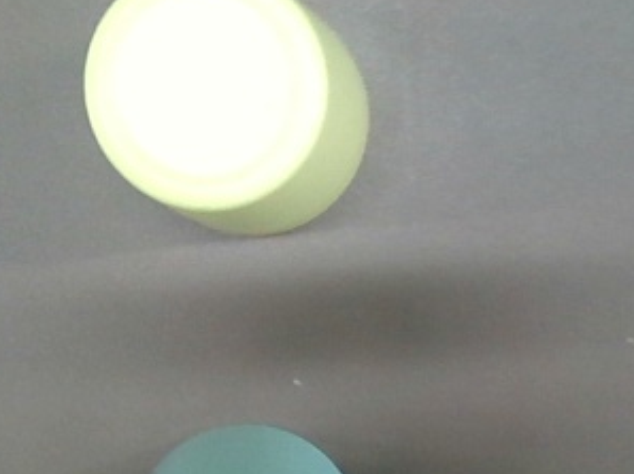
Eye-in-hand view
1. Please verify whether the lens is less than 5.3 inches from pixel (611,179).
No.
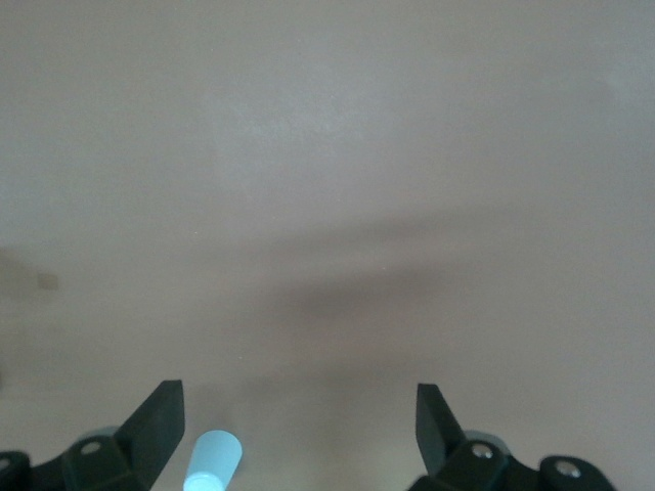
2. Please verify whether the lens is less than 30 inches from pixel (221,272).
Yes.
